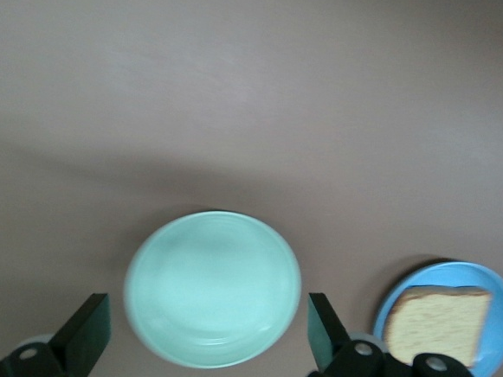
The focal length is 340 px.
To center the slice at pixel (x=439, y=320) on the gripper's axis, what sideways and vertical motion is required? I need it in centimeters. Right: 28.2 cm and down: 15.4 cm.
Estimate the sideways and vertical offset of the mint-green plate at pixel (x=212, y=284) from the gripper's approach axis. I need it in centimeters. Left: 1.3 cm and down: 9.5 cm.
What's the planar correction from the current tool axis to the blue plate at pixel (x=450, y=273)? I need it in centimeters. Right: 30.3 cm and down: 9.7 cm.
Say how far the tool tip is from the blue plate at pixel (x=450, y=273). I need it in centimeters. 41.9 cm.
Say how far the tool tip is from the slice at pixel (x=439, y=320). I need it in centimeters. 41.2 cm.
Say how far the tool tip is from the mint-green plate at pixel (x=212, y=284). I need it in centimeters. 25.8 cm.
